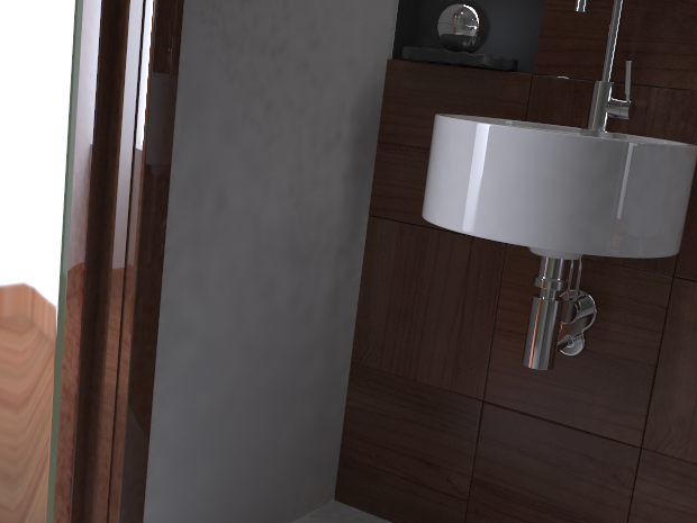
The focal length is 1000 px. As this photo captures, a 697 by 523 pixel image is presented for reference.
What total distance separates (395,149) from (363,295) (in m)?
0.31

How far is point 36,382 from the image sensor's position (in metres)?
0.40

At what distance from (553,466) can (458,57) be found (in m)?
0.79

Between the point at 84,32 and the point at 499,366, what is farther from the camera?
the point at 499,366

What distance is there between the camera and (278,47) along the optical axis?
5.60ft

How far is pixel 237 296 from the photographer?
1745 mm

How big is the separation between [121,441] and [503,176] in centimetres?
72

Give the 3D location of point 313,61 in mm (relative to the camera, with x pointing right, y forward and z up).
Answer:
(-64, 1797, 359)

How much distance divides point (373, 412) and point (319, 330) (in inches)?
9.4

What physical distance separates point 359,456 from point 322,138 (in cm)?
70

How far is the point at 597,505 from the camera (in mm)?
1852

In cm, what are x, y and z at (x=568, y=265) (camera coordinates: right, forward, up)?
(37, 168, -1)

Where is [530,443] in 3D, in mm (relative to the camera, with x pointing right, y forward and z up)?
(350, 1915, -351)

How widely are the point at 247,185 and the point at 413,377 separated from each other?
58 cm

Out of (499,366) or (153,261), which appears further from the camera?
(499,366)

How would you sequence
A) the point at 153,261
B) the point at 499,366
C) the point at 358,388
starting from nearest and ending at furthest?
the point at 153,261
the point at 499,366
the point at 358,388

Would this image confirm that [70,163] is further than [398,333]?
No

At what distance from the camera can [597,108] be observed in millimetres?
1716

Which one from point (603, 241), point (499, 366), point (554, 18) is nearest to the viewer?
point (603, 241)

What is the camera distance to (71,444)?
159cm

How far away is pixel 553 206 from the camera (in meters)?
1.43

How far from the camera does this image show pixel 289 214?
1.83m

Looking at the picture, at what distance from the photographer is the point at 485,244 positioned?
1.93m
